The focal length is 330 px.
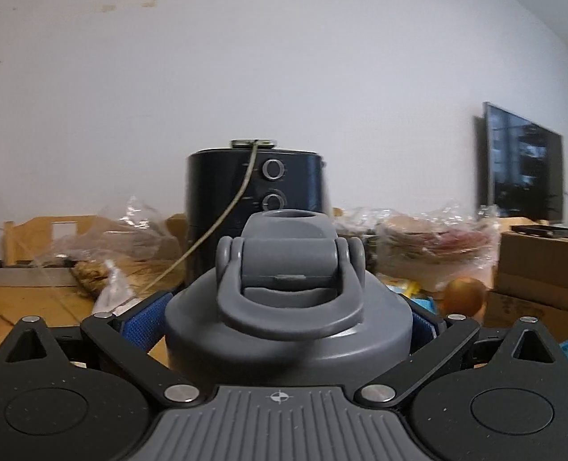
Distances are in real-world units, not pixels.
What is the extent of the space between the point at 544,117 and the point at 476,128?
2.867 ft

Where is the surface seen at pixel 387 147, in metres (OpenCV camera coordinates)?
(0.377, -0.300, 1.146)

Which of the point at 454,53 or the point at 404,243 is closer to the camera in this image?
the point at 404,243

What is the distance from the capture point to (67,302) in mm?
551

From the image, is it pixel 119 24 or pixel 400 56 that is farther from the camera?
pixel 400 56

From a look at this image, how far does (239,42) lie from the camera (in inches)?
36.35

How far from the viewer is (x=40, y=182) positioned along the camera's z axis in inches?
30.09

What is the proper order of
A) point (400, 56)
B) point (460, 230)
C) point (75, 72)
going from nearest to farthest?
point (460, 230) < point (75, 72) < point (400, 56)

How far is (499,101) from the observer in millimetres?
1372

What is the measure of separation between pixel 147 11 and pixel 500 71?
171.0 cm

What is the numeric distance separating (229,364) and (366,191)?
1109 mm

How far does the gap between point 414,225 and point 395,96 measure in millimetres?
754

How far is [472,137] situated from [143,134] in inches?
53.39

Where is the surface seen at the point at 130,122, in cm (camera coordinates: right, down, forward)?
(-44.2, -30.6, 84.5)

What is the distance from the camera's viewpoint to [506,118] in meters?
1.290

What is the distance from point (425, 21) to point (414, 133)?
56.3 centimetres

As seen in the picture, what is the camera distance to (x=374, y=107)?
43.76 inches

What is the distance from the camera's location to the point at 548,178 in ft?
4.863

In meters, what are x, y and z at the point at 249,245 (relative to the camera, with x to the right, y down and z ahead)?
(-0.009, 0.004, 0.090)

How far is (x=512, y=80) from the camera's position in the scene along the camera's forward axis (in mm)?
1407

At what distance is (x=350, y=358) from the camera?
8.1 cm

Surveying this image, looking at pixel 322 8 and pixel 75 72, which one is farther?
pixel 322 8

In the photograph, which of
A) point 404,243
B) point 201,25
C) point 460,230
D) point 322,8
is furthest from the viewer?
point 322,8
